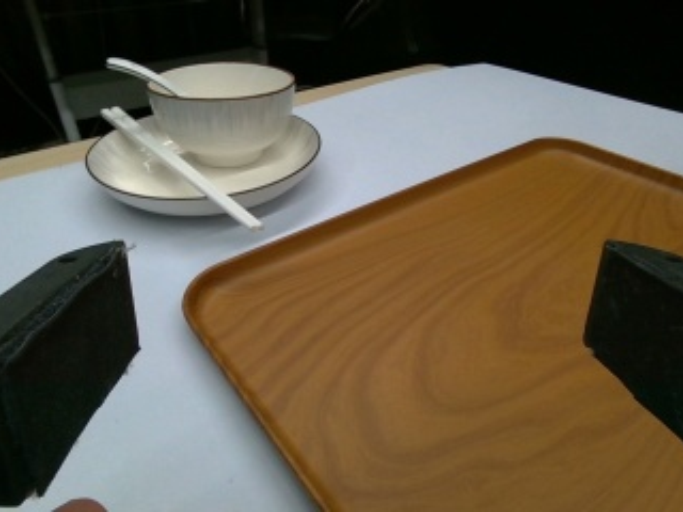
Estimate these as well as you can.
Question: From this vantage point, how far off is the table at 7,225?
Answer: approximately 32.3 cm

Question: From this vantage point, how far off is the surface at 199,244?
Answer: approximately 30.7 cm

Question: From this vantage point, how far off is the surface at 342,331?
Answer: approximately 24.4 cm

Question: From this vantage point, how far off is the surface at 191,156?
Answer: approximately 39.4 cm

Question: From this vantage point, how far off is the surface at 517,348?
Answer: approximately 23.9 cm

